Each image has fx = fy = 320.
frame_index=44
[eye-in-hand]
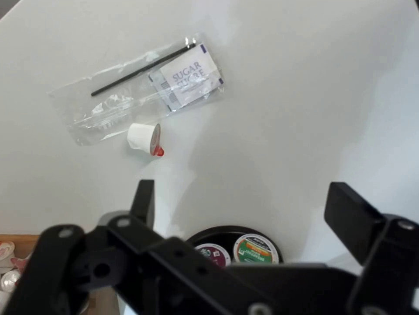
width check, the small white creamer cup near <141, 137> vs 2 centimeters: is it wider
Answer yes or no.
yes
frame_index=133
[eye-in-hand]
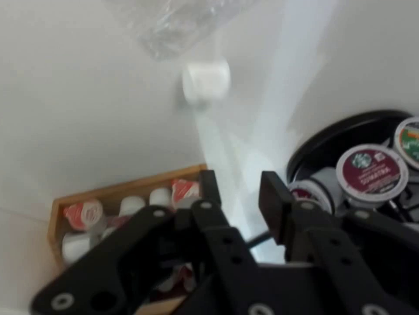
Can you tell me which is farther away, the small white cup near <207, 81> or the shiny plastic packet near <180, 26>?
the small white cup
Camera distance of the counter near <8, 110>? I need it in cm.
25.5 centimeters
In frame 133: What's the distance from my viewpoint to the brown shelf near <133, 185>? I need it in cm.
33.4 centimeters
